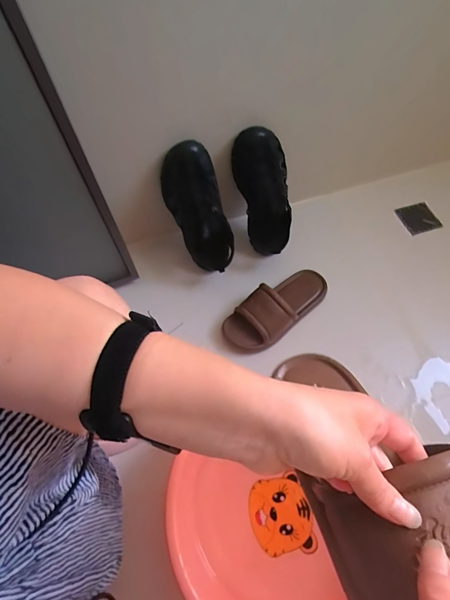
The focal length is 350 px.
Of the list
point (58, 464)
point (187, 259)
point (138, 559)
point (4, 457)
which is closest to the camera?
point (4, 457)

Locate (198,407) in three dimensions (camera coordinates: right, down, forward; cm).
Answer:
(-1.5, 6.3, 20.2)

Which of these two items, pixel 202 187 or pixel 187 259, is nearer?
pixel 202 187

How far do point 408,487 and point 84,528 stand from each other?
17.13 inches

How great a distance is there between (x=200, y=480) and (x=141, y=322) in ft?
1.677

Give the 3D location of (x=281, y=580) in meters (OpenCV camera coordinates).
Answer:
(0.093, 0.463, 0.574)

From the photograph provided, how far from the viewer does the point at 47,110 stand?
0.600 metres

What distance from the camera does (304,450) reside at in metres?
0.197

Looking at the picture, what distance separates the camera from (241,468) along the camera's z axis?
2.088ft

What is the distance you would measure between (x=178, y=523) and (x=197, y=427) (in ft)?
1.296

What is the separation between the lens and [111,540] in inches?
18.97

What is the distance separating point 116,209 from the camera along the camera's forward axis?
88.5 cm

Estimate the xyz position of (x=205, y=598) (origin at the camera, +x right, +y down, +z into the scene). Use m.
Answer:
(-0.027, 0.404, 0.470)

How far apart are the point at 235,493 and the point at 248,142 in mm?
682

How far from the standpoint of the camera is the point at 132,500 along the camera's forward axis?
2.196 ft

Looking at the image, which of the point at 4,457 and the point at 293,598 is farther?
the point at 293,598

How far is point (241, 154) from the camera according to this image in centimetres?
73.5

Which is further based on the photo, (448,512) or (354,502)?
(354,502)

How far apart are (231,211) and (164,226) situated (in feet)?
0.596

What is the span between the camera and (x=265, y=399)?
20.0 centimetres

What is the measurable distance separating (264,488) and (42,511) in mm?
410

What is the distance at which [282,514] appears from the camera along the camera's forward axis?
0.610m

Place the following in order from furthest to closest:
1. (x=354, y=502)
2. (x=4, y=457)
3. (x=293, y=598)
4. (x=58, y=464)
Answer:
(x=293, y=598) → (x=58, y=464) → (x=4, y=457) → (x=354, y=502)
